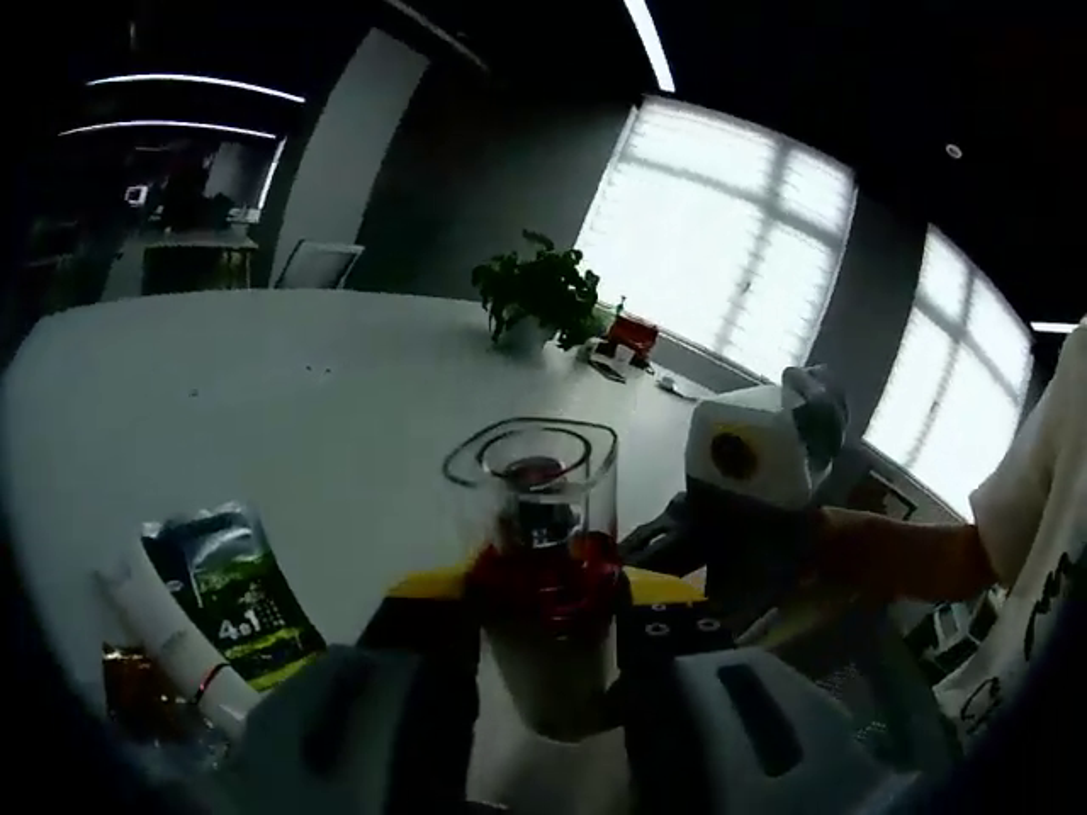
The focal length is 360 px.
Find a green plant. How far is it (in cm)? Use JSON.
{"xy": [546, 287], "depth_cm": 89.5}
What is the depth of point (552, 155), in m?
2.252
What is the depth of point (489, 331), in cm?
111.2
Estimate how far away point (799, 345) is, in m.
1.904
